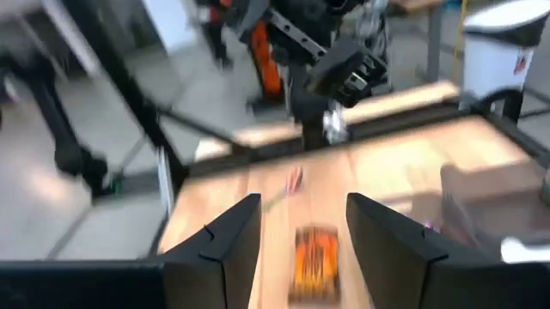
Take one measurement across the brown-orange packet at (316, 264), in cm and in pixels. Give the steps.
Actual size ≈ 6.5 cm
Edges: (295, 264), (338, 264)
Size in pixels = 338 - 295 = 43 px
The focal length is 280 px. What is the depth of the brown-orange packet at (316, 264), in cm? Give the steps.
Depth = focal length * actual size / size in pixels = 280 * 6.5 / 43 = 42.3 cm
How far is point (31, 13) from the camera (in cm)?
430.5
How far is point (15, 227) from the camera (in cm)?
246.7
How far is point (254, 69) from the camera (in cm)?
267.8
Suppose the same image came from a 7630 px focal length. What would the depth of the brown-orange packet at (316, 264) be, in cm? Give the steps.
Depth = focal length * actual size / size in pixels = 7630 * 6.5 / 43 = 1153.4 cm
